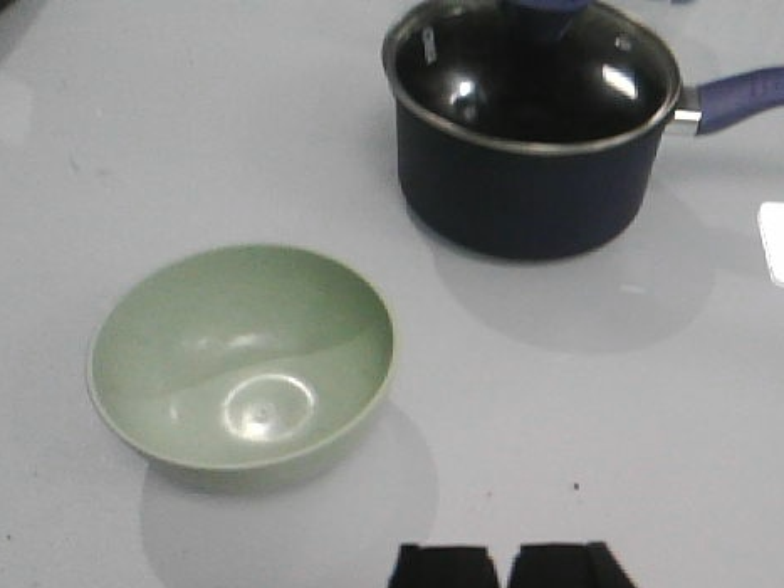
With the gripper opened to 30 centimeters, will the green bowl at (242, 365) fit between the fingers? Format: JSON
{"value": true}
